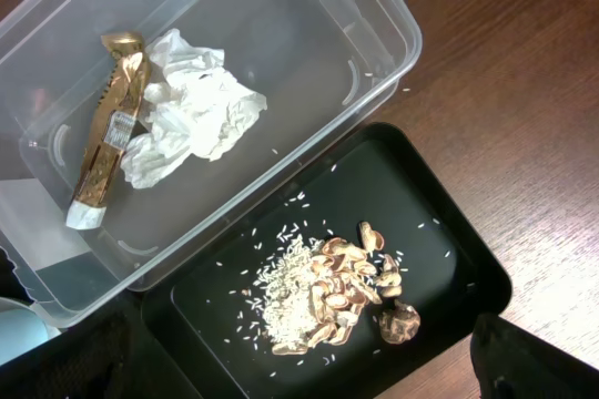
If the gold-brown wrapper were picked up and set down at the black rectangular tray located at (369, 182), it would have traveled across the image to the right.
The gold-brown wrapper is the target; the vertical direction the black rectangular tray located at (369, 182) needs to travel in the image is up.
